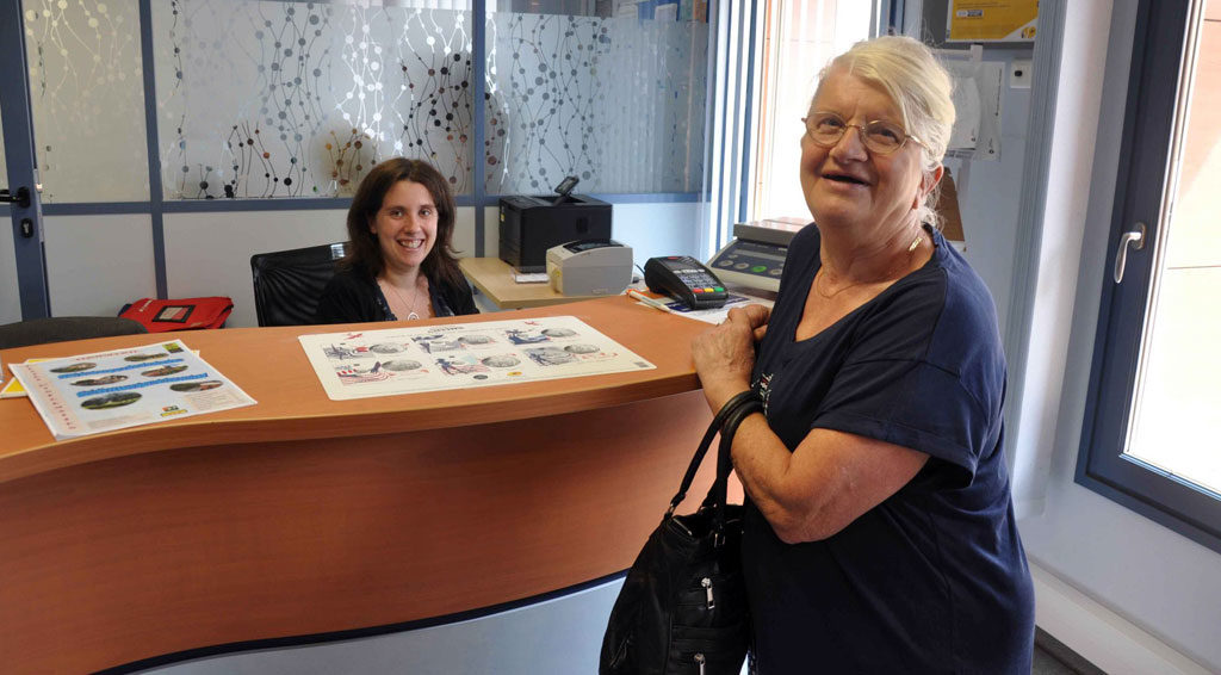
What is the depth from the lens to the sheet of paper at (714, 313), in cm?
212.1
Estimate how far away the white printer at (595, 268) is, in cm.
363.7
